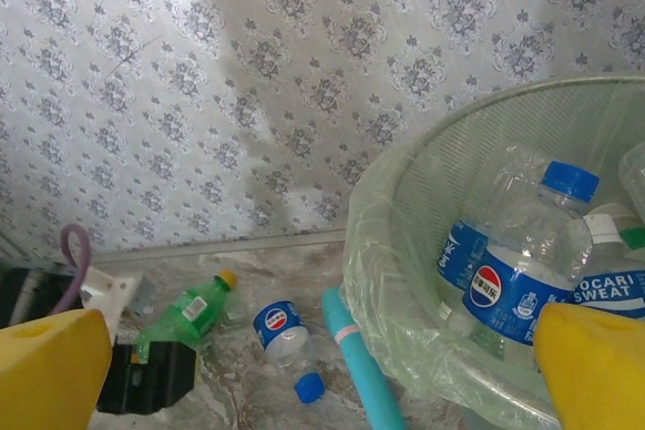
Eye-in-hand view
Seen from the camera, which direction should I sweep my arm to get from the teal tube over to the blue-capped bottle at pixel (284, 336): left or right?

Left.

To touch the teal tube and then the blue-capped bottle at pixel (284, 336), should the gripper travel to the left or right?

Left.

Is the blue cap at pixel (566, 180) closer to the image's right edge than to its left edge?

Yes.

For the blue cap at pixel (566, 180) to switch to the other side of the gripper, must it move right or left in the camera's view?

Left.

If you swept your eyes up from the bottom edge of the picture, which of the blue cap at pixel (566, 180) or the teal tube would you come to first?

The teal tube.

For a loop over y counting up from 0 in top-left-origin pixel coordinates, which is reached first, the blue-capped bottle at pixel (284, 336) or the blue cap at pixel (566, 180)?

The blue cap.

